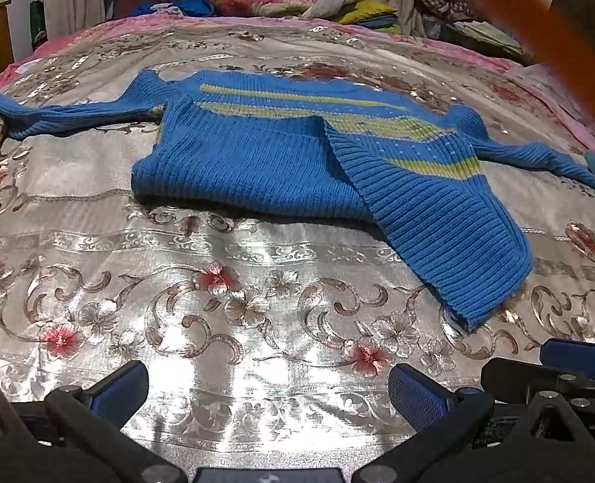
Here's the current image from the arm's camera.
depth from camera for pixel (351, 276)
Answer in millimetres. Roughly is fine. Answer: 243
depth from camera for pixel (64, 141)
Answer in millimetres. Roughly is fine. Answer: 332
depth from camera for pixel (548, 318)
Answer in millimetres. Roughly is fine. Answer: 234
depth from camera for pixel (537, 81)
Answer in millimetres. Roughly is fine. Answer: 872
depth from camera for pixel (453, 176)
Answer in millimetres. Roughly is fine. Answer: 351
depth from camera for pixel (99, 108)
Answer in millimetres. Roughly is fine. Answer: 363
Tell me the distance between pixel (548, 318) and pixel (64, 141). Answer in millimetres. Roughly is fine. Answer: 485
